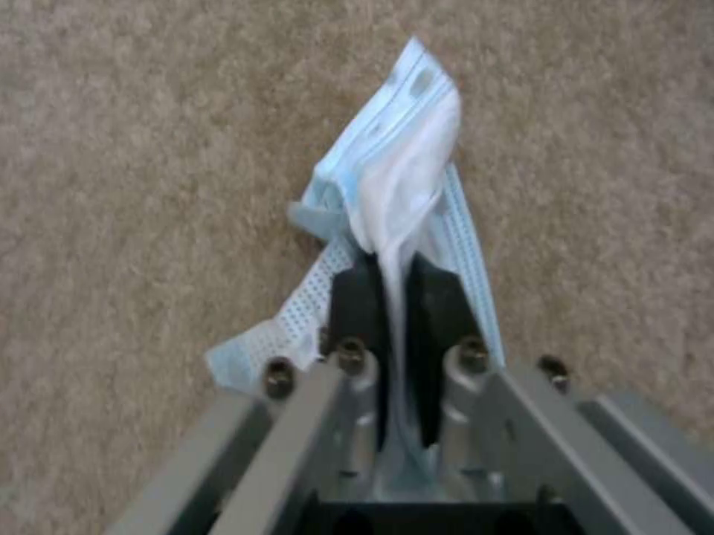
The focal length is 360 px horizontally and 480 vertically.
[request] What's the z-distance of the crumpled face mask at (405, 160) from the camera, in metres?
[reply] The camera is 0.126 m from the crumpled face mask at (405, 160).
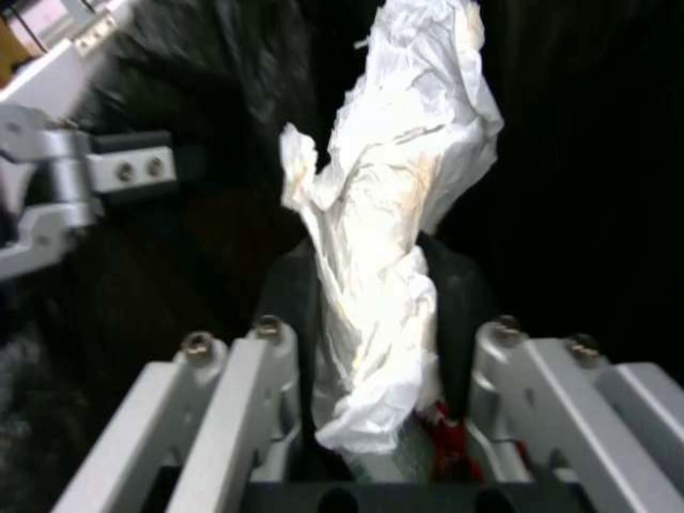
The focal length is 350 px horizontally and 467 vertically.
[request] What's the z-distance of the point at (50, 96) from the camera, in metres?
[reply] The camera is 0.366 m from the point at (50, 96).
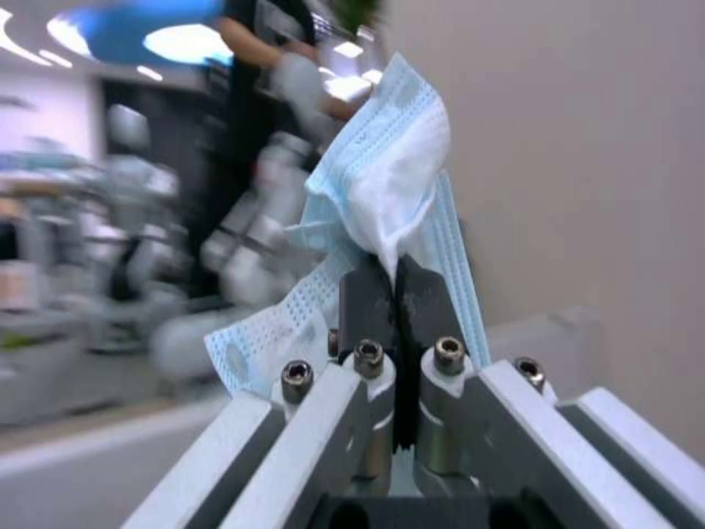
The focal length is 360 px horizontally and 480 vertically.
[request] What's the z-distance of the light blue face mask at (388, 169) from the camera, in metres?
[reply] The camera is 0.126 m from the light blue face mask at (388, 169).
